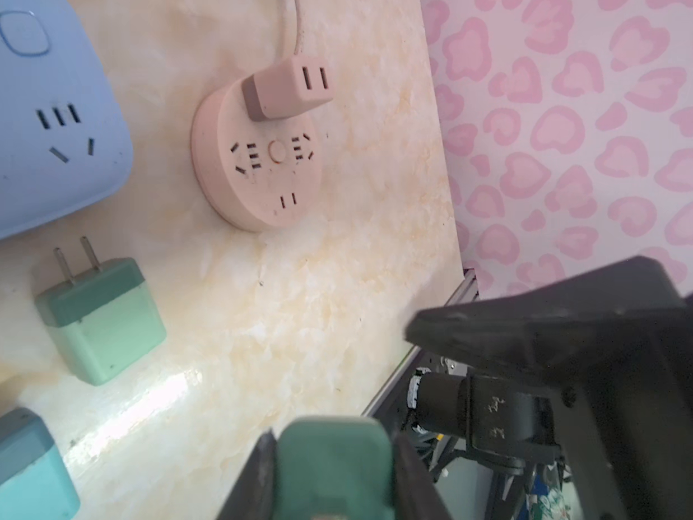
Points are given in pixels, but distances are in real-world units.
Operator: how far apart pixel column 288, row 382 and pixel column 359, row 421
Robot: 226 millimetres.
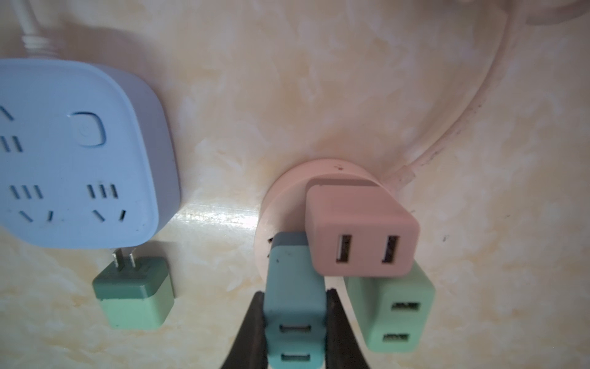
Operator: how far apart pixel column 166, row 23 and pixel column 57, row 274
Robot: 205 millimetres.
